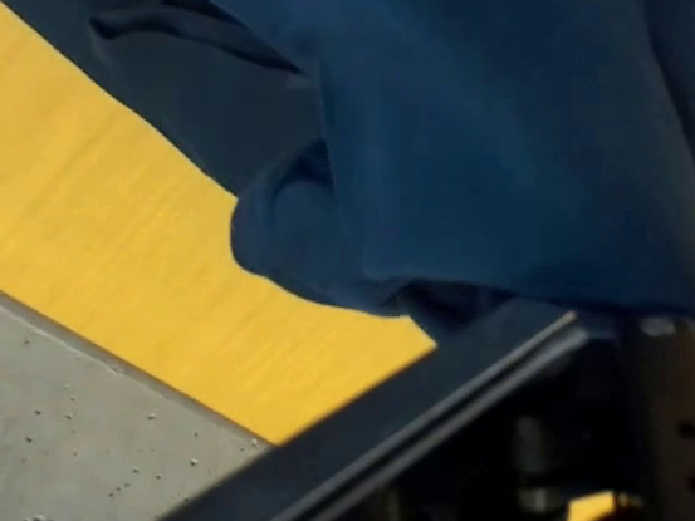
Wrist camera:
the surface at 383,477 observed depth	10.2 cm
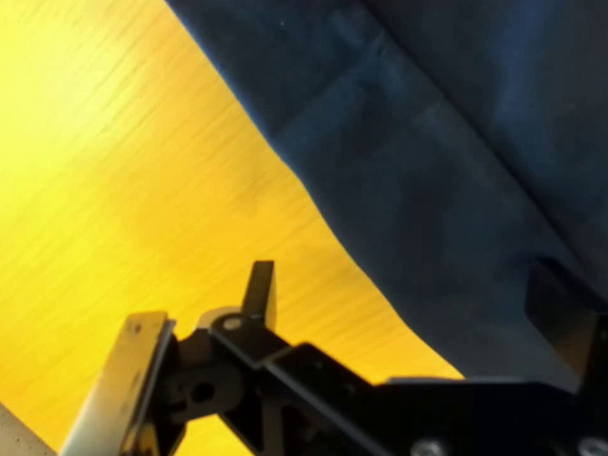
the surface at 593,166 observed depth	15.0 cm
